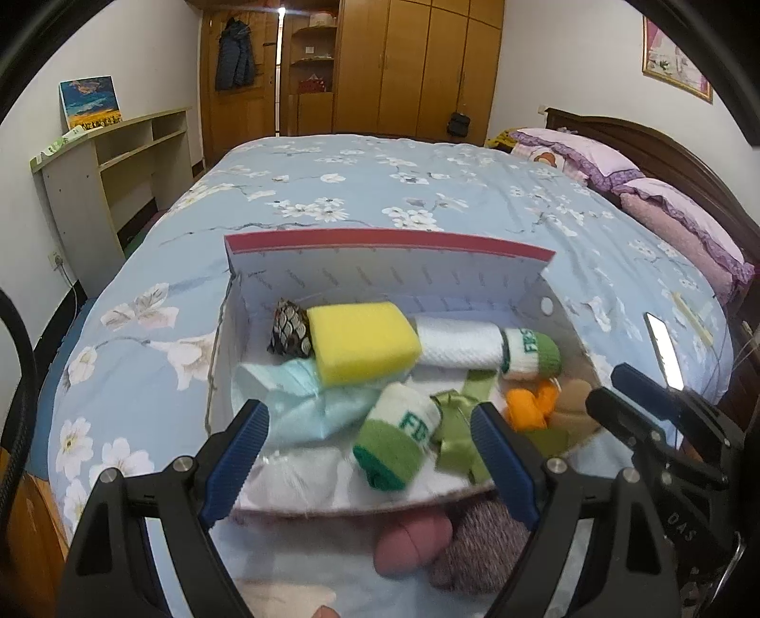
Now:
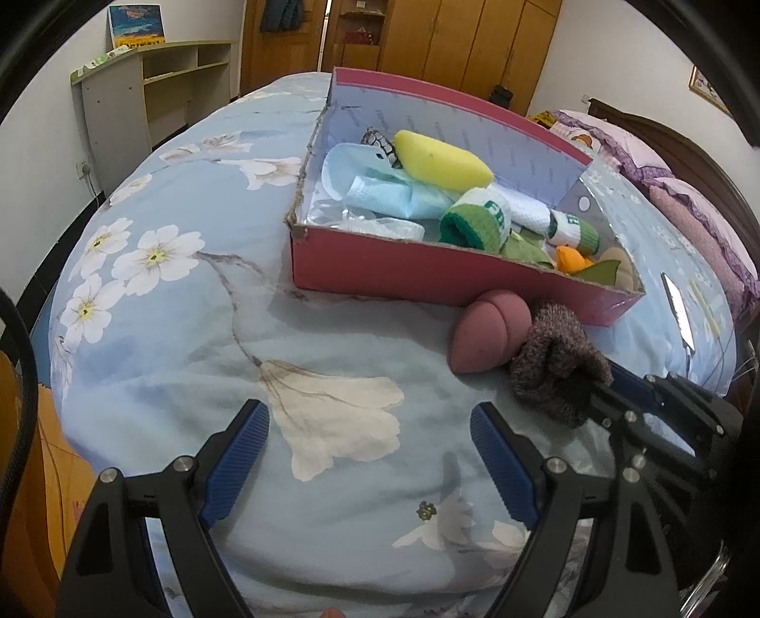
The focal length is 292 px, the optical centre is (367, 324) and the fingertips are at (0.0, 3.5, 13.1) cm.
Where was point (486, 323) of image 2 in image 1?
[401, 551]
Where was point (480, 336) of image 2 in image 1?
[397, 558]
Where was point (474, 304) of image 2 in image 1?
[391, 529]
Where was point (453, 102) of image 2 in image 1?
[371, 242]
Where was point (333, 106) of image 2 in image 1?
[238, 276]
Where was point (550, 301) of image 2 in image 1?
[477, 504]
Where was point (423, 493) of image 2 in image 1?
out of view
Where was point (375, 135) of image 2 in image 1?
[286, 313]
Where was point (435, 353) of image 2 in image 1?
[361, 560]
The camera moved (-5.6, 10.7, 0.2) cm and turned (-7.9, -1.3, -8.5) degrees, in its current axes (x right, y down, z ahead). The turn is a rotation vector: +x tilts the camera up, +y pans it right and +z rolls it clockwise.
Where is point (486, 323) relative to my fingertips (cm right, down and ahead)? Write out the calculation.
In image 1: (401, 551)
Lens distortion: too large to triangulate
Depth: about 13.7 cm
Right of the camera: about 5.9 cm
Down from the camera: about -0.1 cm
Offset = (right, down, depth) - fingertips = (5.9, -0.1, 13.7) - (0.0, 3.5, 13.1) = (5.9, -3.6, 0.6) cm
Is that point where the fingertips would close? no
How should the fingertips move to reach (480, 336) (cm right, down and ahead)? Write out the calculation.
In image 1: (397, 558)
Lens distortion: too large to triangulate
Depth: about 13.8 cm
Right of the camera: about 5.6 cm
Down from the camera: about 0.6 cm
Offset = (right, down, depth) - fingertips = (5.6, 0.6, 13.8) - (0.0, 3.5, 13.1) = (5.6, -2.9, 0.7) cm
Is that point where the fingertips would close? no
